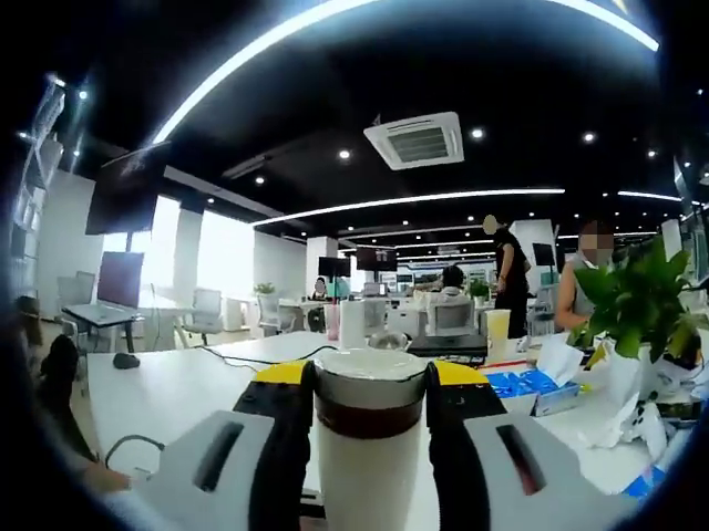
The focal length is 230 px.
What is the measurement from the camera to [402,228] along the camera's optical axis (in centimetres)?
555.8

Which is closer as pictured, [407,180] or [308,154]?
[308,154]

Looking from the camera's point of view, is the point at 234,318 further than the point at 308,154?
Yes

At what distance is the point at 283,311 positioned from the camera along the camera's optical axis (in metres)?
3.466

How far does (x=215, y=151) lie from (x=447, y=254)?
17.145 ft

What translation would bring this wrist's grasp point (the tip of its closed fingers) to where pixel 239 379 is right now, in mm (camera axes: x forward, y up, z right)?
(370, -271, -352)

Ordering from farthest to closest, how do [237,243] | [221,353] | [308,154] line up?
[237,243], [308,154], [221,353]

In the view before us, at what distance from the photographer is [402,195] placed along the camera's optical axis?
4482mm

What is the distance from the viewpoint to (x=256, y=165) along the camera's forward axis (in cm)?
330.3

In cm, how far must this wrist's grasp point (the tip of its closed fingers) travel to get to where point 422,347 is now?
76.2

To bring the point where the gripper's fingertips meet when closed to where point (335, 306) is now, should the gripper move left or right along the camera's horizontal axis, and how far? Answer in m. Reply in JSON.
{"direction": "left", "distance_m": 0.165}

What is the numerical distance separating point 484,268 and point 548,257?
2.036 metres

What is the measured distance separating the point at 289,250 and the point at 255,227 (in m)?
1.194

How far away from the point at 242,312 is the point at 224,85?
3.955 m

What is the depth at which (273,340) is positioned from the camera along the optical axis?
0.998 meters

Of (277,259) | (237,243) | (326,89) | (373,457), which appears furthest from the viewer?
(277,259)

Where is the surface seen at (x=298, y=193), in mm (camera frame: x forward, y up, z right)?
(4418, 1312, -1365)

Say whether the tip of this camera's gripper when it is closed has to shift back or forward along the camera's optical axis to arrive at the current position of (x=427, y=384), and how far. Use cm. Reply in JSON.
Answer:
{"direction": "back", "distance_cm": 3.5}

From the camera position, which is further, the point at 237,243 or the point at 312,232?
the point at 312,232

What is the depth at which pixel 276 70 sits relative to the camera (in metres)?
1.592

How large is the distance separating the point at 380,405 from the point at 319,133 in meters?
3.166

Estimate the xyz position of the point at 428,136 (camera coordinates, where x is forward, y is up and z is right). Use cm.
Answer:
(226.0, 134.1, 67.3)

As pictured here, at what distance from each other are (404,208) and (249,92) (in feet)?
12.833

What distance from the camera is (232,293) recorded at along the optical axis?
4583 mm

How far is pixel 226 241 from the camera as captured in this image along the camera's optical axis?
4.667m

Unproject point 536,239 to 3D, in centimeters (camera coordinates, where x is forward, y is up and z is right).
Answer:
(454.5, 45.8, 409.1)

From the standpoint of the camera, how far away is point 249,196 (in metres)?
4.383
